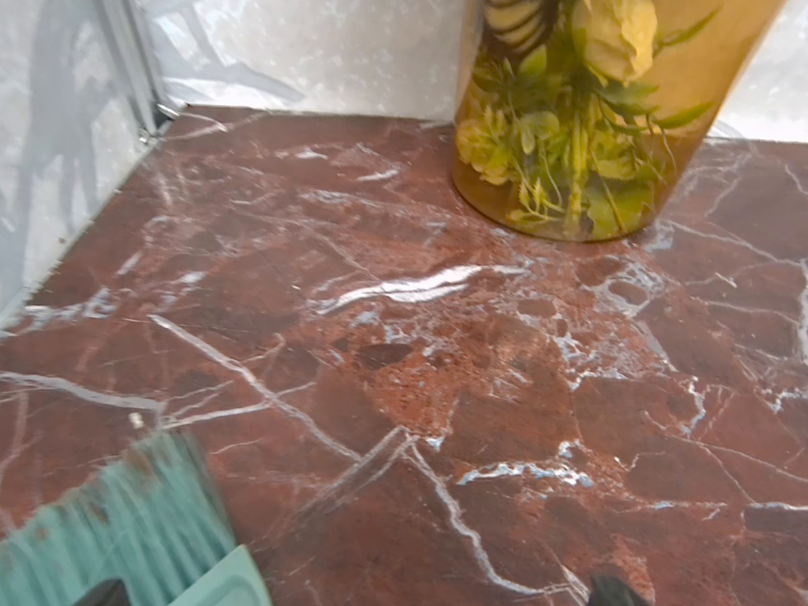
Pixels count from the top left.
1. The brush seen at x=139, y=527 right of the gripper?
No
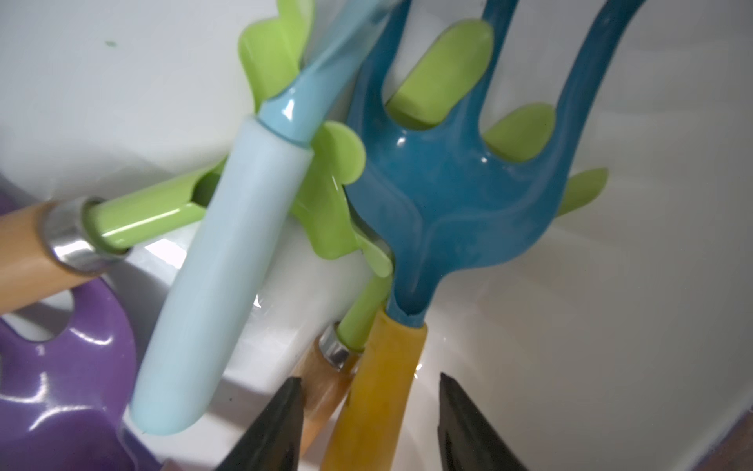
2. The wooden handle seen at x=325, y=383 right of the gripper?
No
